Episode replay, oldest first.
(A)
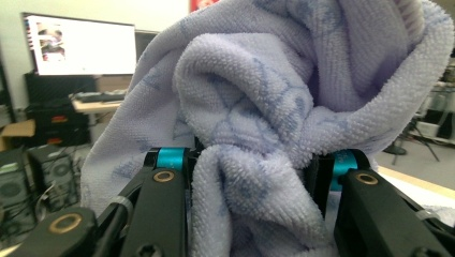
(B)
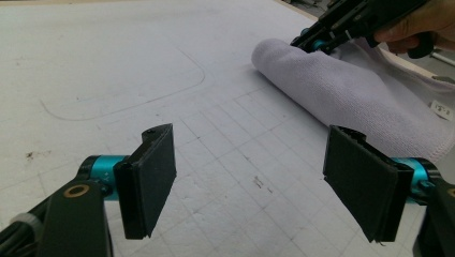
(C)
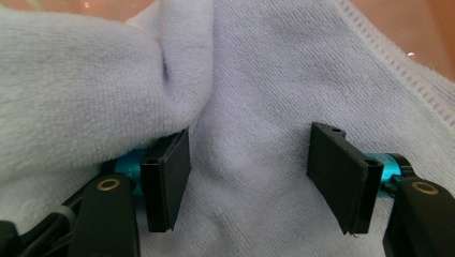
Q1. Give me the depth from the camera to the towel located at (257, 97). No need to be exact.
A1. 0.1 metres

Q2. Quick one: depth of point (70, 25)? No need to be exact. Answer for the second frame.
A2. 0.3 metres

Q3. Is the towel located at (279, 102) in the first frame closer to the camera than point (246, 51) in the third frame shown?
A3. Yes

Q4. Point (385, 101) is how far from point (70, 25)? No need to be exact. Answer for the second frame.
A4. 0.3 metres

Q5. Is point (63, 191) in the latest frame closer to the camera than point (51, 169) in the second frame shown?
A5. Yes

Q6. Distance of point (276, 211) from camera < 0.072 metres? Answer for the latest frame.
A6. No

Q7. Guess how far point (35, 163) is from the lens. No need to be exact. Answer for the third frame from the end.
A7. 1.3 metres

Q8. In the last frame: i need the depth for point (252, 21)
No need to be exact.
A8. 0.1 metres

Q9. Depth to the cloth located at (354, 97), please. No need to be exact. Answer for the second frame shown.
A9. 0.2 metres

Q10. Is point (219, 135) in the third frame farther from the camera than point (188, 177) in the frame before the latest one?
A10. No

